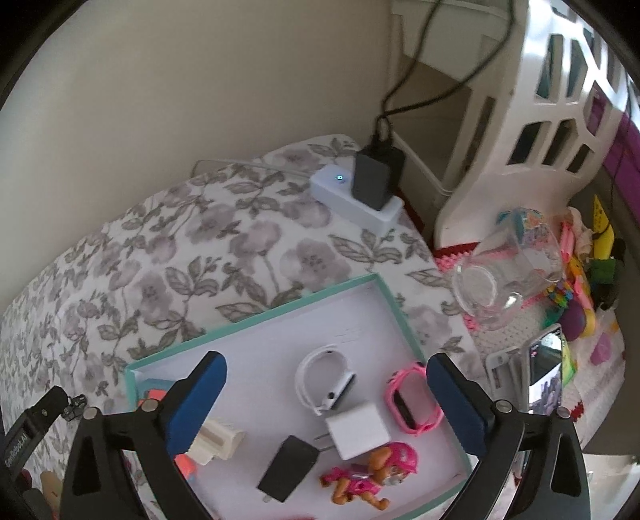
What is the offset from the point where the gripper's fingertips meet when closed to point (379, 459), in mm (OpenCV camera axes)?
(42, 105, 26)

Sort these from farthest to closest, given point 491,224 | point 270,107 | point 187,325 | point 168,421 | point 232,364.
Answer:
point 270,107 > point 491,224 > point 187,325 > point 232,364 > point 168,421

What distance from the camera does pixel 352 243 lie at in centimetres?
28.3

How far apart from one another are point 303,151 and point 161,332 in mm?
339

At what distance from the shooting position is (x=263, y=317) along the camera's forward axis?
0.729ft

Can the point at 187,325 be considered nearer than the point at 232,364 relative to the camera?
No

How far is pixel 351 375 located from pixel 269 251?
0.554 ft

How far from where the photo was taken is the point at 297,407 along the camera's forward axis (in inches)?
8.07

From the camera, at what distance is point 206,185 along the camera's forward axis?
343 mm

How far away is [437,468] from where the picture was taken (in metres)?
0.169

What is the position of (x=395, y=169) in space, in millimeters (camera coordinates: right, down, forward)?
(70, -111, 219)

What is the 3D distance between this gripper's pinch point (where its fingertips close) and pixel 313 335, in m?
0.107

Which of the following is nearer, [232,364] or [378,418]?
[378,418]

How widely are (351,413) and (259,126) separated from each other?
1.439 feet

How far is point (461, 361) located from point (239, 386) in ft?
0.737

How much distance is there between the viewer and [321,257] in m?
0.276

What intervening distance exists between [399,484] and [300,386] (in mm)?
141

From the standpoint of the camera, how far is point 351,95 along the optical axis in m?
0.350

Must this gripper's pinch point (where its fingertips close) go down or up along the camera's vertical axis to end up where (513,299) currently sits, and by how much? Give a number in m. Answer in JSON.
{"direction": "up", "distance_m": 0.022}

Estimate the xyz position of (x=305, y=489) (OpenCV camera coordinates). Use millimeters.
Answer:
(-17, 192, 168)

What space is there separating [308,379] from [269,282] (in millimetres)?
112

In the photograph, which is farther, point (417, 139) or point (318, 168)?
point (417, 139)

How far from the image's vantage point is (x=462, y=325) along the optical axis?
0.235 meters

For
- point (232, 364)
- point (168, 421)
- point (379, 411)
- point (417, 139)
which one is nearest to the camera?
point (168, 421)

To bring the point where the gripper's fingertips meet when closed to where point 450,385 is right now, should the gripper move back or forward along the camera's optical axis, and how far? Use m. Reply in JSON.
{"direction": "back", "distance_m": 0.049}

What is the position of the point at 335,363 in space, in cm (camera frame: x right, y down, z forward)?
(1.0, 7.7, 22.2)

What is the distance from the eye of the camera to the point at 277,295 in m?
0.258
